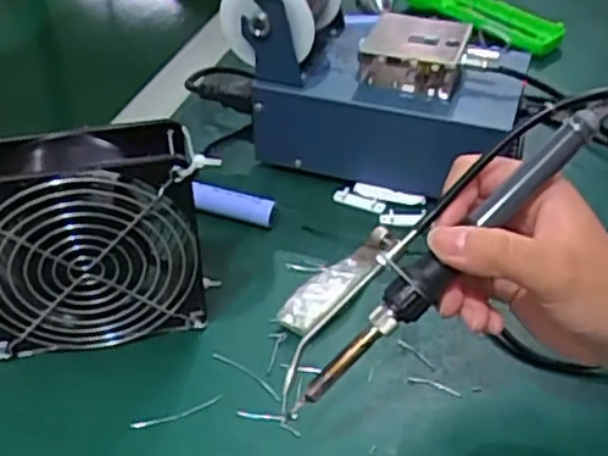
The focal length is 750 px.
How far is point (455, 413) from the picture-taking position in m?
0.400

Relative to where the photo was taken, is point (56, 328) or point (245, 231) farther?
point (245, 231)

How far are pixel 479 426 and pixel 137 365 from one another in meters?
0.189

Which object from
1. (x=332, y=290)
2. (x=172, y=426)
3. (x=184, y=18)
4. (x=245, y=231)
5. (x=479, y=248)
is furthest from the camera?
(x=184, y=18)

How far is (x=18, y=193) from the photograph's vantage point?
0.356 meters

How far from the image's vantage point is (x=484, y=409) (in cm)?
40.2

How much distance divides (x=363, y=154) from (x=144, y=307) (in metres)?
0.192

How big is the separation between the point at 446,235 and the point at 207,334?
0.172 meters

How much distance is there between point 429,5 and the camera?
739 millimetres

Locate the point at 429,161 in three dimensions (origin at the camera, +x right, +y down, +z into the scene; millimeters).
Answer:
(84, -44, 501)

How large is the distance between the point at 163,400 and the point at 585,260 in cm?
22.4

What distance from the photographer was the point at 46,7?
47.57 inches

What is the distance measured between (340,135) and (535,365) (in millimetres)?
205

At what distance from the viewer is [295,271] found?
1.561 feet

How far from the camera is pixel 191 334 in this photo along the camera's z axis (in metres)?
0.434

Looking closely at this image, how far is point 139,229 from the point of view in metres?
0.382

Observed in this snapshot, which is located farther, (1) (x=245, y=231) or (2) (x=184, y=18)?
(2) (x=184, y=18)

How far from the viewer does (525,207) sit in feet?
1.101

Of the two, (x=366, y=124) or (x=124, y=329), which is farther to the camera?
(x=366, y=124)

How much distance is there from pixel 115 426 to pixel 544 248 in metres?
0.231

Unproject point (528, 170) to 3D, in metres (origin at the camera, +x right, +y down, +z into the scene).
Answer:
(0.099, -0.026, 0.332)

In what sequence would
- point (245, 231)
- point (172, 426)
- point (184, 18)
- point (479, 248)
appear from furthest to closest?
point (184, 18) > point (245, 231) > point (172, 426) > point (479, 248)

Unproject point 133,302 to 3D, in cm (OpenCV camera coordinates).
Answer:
(-9.3, 4.1, 41.0)
